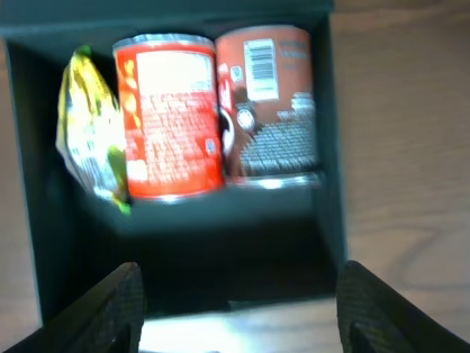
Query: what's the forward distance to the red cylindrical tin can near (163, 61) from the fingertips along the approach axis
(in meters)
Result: 0.160 meters.
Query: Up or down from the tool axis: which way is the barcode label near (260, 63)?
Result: Go up.
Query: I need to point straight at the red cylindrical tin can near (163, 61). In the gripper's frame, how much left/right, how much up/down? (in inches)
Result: Go 1.8 inches left and 1.2 inches up.
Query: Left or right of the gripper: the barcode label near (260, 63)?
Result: Should be right.
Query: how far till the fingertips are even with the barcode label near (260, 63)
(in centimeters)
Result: Close to 16.4 centimeters.
